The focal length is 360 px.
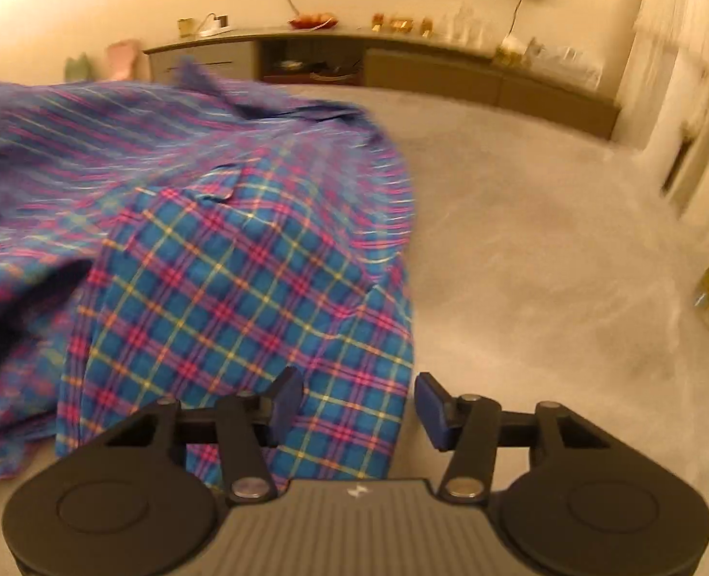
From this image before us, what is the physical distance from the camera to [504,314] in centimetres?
17.4

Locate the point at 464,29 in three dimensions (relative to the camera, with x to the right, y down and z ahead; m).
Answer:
(0.468, -1.112, 1.209)

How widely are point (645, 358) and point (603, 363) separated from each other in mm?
35

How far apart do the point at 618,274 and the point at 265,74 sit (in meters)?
1.653

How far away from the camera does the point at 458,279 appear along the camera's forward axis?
0.194 meters

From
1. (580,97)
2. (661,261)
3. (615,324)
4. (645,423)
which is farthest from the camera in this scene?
(580,97)

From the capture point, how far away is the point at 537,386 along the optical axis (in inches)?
5.77

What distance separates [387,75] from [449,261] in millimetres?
1361

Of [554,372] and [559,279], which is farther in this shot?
[559,279]

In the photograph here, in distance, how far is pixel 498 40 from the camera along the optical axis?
50.11 inches

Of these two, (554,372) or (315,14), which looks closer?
(554,372)

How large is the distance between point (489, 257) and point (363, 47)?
1419 mm

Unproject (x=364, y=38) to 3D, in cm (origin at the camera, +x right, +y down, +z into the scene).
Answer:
(3.9, -102.0, 122.2)

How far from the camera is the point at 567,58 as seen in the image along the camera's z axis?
3.929 ft

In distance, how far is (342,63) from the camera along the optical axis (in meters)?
1.463

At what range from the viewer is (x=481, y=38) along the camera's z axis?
4.021 ft

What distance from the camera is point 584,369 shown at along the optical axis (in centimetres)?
15.1

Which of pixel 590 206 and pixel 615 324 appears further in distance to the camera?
pixel 590 206

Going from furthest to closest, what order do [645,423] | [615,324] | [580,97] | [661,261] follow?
[580,97], [661,261], [615,324], [645,423]

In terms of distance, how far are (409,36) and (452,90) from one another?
0.332 meters

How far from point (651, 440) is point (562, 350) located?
0.072 meters

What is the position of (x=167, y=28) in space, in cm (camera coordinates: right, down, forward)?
(-105.4, -147.3, 144.3)

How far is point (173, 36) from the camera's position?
4.865 ft
